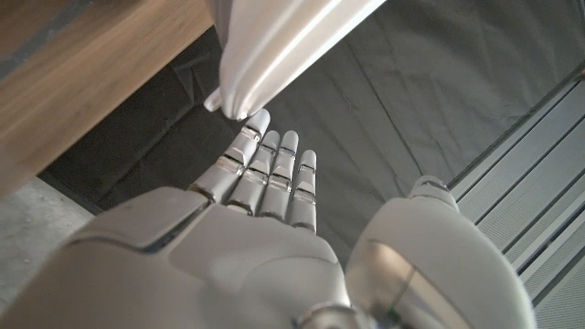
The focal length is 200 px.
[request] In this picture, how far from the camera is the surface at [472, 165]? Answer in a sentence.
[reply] The range from the camera to the surface at [472, 165] is 769 mm.
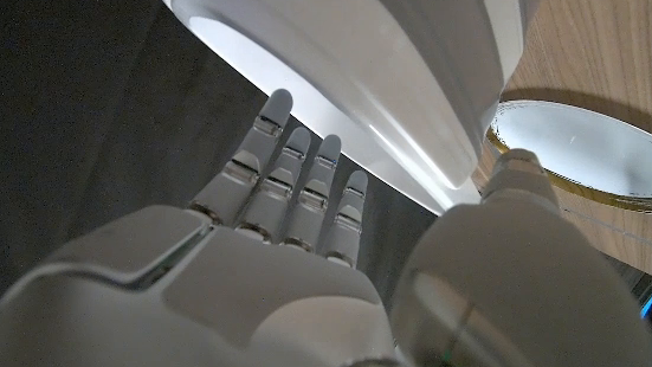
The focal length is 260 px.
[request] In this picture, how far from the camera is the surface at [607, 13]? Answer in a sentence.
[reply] The range from the camera to the surface at [607, 13] is 215 mm.
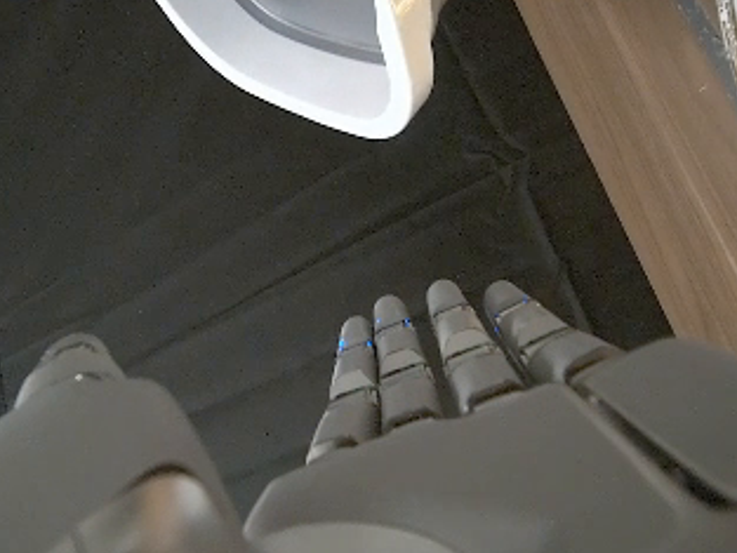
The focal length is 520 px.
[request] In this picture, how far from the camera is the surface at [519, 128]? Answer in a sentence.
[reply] The range from the camera to the surface at [519, 128] is 614 mm.
